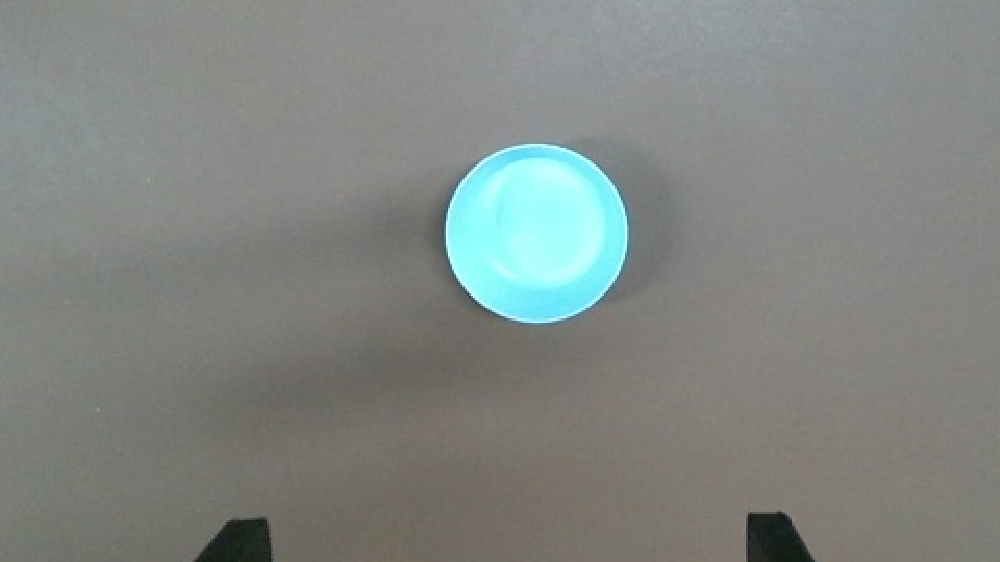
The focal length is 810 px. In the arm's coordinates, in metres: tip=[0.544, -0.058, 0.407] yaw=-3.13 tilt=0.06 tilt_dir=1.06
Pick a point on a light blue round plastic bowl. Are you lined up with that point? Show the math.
Light blue round plastic bowl: pixel (538, 221)
Where the gripper would land: (560, 221)
Offset right in the image ≈ -0.016 m
Offset up in the image ≈ -0.001 m
Image right, in the arm's axes = (cos(yaw), sin(yaw)) = (cos(-3.13), sin(-3.13)) = (-1.000, -0.012)
Image up, in the arm's axes = (-sin(yaw), cos(yaw)) = (0.012, -1.000)
Move = offset right · image right + offset up · image up = -0.016 · (-1.000, -0.012) + (-0.001) · (0.012, -1.000) = (0.016, 0.001) m
Goal = tip + move = (0.544, -0.058) + (0.016, 0.001) = (0.560, -0.057) m
Length of the move = √(0.016² + 0.001²) = 0.016 m
Lined up (within 0.02 m)? 0.016 < 0.02, so yes
